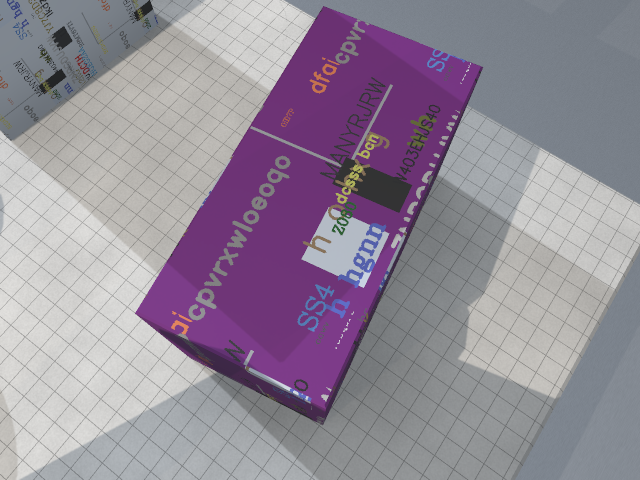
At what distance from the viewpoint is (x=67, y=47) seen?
0.842ft

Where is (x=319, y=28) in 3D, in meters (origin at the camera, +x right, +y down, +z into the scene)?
(0.000, -0.072, 0.195)

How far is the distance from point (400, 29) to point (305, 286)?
1.400 metres

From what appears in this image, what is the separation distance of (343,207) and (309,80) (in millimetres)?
47

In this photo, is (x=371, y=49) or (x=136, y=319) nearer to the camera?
(x=371, y=49)

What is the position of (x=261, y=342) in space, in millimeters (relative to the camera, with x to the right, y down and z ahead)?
(-16, 28, 156)

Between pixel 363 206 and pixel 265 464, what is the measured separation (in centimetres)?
11.1

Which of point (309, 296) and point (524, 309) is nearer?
point (309, 296)

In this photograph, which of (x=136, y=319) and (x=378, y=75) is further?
(x=136, y=319)

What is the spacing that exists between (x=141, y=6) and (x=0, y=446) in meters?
0.203

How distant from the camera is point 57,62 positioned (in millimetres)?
258

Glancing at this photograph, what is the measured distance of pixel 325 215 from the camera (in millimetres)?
170

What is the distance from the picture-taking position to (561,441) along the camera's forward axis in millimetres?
1084

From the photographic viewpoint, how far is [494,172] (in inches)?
10.35

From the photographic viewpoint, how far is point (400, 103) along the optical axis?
184 mm

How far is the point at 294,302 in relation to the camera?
0.160 metres

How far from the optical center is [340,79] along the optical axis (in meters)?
0.188
